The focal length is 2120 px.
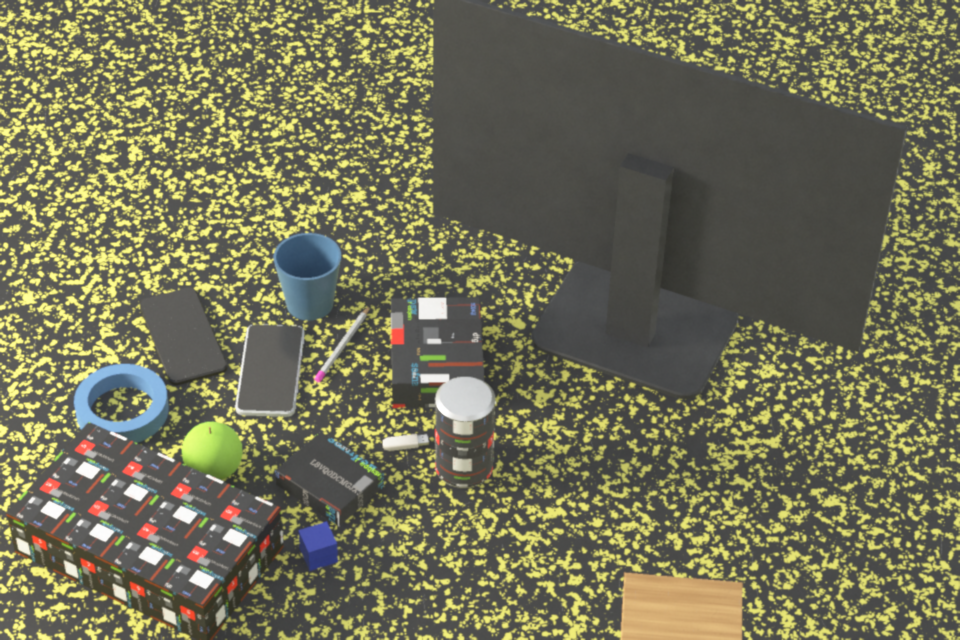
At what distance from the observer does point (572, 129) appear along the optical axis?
2.40 meters

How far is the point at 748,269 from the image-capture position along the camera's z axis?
2433mm

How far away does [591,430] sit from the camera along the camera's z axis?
2.47 meters

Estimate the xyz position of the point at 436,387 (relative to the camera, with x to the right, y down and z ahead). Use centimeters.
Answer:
(-5.1, 7.9, 246.7)

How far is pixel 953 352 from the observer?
2.57 meters

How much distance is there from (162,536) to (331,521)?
20.3cm

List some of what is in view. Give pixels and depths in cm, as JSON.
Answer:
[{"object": "monitor", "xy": [657, 192], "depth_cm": 237.6}, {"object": "box", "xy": [433, 346], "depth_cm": 250.1}]

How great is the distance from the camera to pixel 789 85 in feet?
9.58

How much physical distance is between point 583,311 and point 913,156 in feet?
1.79

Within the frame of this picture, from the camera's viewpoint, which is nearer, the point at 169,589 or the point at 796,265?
the point at 169,589

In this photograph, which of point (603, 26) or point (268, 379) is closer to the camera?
point (268, 379)

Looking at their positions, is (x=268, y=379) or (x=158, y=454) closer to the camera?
(x=158, y=454)

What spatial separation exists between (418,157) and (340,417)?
1.535 feet

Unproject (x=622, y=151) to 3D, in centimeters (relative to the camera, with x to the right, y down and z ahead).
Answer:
(16.1, -19.0, 239.5)

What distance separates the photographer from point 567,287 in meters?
2.62

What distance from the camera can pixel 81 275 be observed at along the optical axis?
2.63 meters

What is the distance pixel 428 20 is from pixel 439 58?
1.970ft

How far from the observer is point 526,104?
2410 millimetres
